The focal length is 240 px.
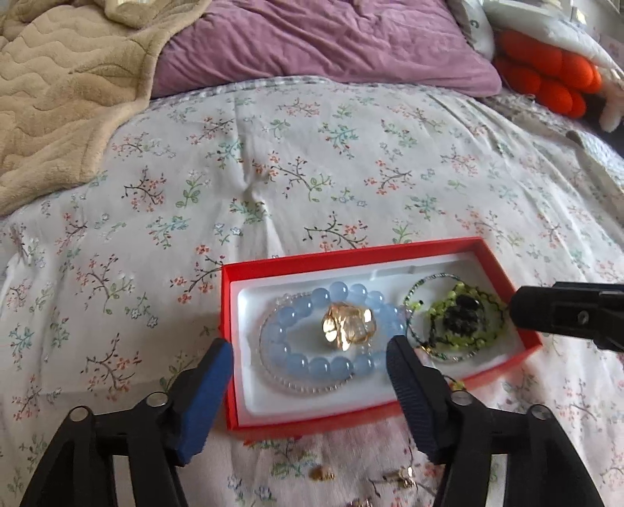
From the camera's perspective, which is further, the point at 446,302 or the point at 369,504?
the point at 446,302

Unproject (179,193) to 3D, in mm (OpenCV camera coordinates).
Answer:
(-140, -73, 273)

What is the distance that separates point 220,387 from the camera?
93 mm

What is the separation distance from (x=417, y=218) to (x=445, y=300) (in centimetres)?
11.5

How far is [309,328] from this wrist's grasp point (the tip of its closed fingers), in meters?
0.022

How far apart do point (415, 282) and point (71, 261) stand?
1.086 ft

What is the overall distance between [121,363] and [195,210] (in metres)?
0.163

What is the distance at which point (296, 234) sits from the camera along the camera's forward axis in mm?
242

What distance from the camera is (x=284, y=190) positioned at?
273mm

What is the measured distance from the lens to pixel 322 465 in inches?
5.34

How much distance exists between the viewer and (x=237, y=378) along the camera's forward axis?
0.129 meters

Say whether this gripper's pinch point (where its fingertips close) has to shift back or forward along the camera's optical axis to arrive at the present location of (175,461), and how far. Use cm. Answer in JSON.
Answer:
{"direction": "back", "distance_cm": 7.5}

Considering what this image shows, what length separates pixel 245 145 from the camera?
0.288 meters

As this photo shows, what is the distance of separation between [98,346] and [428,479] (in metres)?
0.249

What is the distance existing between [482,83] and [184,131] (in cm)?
65.5

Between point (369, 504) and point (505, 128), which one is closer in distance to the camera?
point (369, 504)

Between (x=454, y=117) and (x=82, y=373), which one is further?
(x=454, y=117)

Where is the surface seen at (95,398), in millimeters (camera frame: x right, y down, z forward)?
(-155, 97, 141)

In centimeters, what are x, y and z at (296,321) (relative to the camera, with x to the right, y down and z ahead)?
(-0.9, 3.2, 15.5)

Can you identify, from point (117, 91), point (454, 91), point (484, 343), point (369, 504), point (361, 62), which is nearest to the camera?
point (369, 504)

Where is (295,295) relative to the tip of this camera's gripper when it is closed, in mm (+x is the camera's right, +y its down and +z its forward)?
(-9, -15, 34)

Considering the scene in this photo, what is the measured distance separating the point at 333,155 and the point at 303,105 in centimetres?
10.0

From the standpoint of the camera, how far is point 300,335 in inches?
5.91

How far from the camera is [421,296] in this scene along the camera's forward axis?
17.1cm

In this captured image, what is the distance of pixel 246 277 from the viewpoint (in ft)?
0.540

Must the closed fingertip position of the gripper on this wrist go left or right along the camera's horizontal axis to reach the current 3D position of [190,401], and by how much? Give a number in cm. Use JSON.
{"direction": "left", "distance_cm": 3.6}

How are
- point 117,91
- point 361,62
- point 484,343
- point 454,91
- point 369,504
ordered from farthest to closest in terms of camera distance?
point 454,91 > point 361,62 > point 117,91 > point 484,343 > point 369,504
